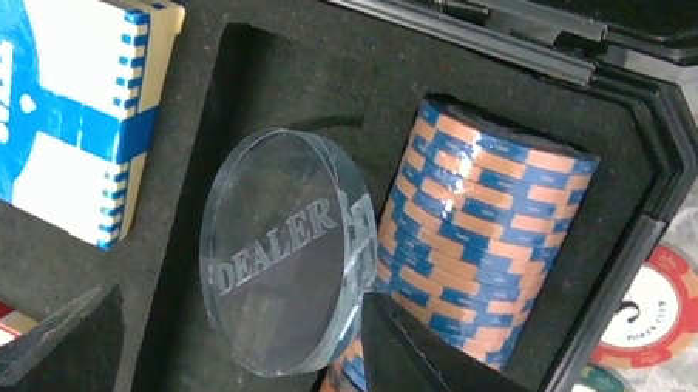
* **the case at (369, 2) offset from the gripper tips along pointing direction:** 5 centimetres.
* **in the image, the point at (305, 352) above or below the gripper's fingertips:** Below.
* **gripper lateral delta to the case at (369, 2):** Right by 3 centimetres.
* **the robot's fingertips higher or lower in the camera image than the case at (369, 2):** Lower.
